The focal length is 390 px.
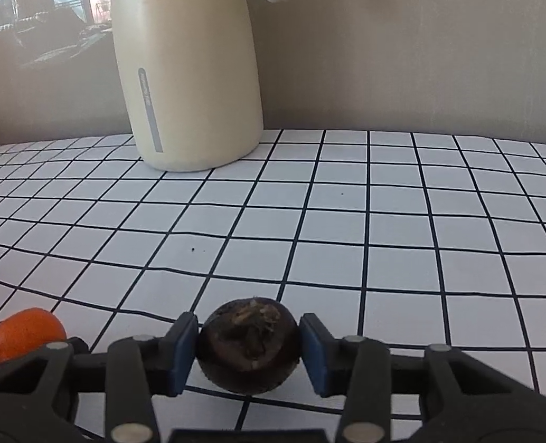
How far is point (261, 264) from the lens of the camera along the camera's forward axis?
0.825 feet

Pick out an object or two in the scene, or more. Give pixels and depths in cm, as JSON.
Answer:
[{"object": "dark round fruit", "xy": [248, 352], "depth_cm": 12.1}]

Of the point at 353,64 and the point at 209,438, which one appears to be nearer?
the point at 209,438

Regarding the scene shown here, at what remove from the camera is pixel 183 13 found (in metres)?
0.290

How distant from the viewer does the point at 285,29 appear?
1.314ft

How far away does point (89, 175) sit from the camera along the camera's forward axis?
39.1cm

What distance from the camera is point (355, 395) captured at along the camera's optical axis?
2.75 inches

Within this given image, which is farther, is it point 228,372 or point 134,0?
point 134,0

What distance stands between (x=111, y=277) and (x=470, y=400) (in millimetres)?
240

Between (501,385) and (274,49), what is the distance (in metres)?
0.418

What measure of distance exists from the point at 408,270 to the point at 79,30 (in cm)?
50.1

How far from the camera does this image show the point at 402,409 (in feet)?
0.492

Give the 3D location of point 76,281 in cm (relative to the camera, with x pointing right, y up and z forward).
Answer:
(-13.7, -4.2, 24.9)

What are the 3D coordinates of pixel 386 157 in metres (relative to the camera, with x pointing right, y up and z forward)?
(0.108, 0.060, 0.360)

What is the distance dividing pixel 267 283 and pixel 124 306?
89mm

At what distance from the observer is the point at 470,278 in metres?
0.220

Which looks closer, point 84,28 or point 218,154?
point 218,154

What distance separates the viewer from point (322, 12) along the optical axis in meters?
0.382
